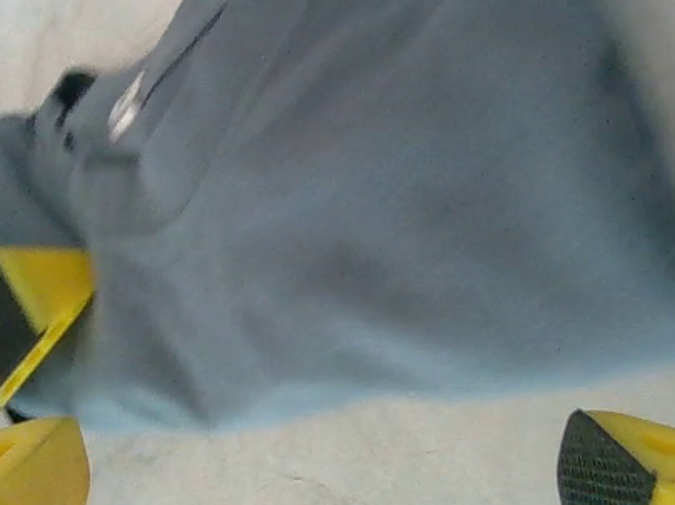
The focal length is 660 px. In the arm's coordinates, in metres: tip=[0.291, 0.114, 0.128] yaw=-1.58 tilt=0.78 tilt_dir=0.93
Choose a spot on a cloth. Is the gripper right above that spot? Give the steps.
Cloth: pixel (377, 175)
Spot straight below the gripper: (557, 326)
Gap right in the image ≈ -0.048 m
Gap up in the image ≈ 0.040 m
Image right, in the arm's axes = (cos(yaw), sin(yaw)) = (cos(-1.58), sin(-1.58)) = (-0.009, -1.000)
Image up, in the arm's axes = (-sin(yaw), cos(yaw)) = (1.000, -0.009)
Move = gap right × image right + gap up × image up = -0.048 × (-0.009, -1.000) + 0.040 × (1.000, -0.009) = (0.040, 0.048) m
Goal = tip + move = (0.291, 0.114) + (0.040, 0.048) = (0.331, 0.162) m
Length of the move = √(0.040² + 0.048²) = 0.062 m
Lined up (within 0.02 m)? 0.062 ≥ 0.02, so no
